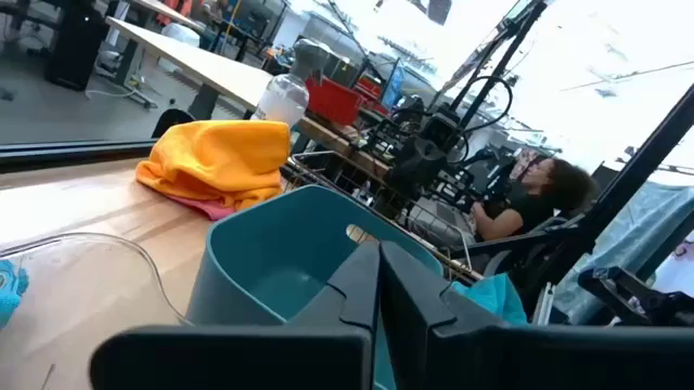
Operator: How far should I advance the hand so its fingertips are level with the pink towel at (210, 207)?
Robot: 34.0 cm
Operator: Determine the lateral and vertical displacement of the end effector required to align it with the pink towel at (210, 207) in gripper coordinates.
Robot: Left by 19.7 cm and down by 11.7 cm
